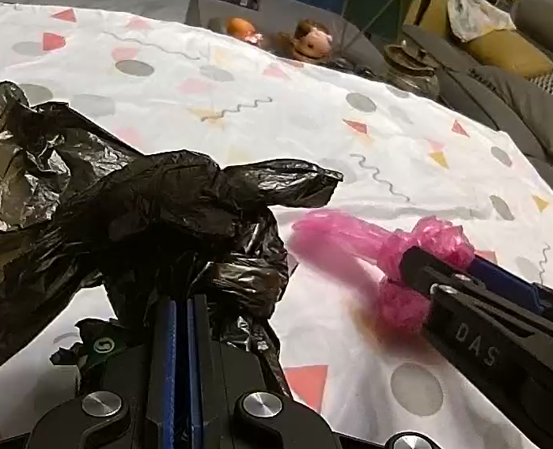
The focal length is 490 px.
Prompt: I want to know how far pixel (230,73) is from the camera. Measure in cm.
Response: 41.6 centimeters

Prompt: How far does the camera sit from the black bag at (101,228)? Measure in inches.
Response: 4.3 inches

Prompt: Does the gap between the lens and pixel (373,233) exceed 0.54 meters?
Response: no

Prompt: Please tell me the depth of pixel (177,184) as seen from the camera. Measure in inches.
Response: 4.4 inches

